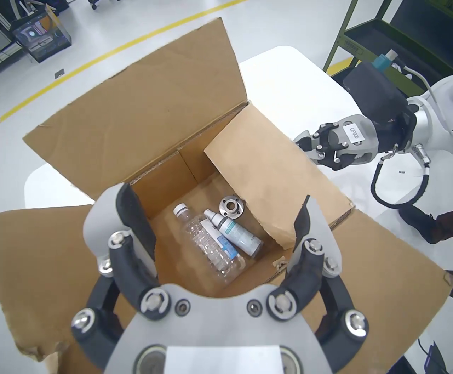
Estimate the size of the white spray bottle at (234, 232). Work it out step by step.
True size ≈ 13.3 cm
Edge pixels: (204, 211), (258, 250)
Apparent size = √((258 − 204)² + (250 − 211)²) = 67 px
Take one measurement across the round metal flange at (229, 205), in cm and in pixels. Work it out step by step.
True size ≈ 5.3 cm
Edge pixels: (220, 202), (243, 211)
Apparent size = √((243 − 220)² + (211 − 202)²) = 25 px
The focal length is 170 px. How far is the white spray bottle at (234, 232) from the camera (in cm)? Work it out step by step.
Distance = focal length × true size ÷ apparent size = 170 × 13.3 ÷ 67 = 33.7 cm
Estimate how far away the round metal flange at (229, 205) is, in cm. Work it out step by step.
Distance = focal length × true size ÷ apparent size = 170 × 5.3 ÷ 25 = 36.0 cm
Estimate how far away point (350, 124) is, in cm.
24.8
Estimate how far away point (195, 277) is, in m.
0.35
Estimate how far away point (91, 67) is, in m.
1.60
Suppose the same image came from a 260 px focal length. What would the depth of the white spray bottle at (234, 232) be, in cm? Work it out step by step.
Distance = focal length × true size ÷ apparent size = 260 × 13.3 ÷ 67 = 51.6 cm
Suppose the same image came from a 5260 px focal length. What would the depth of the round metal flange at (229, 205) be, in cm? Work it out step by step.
Distance = focal length × true size ÷ apparent size = 5260 × 5.3 ÷ 25 = 1115.1 cm
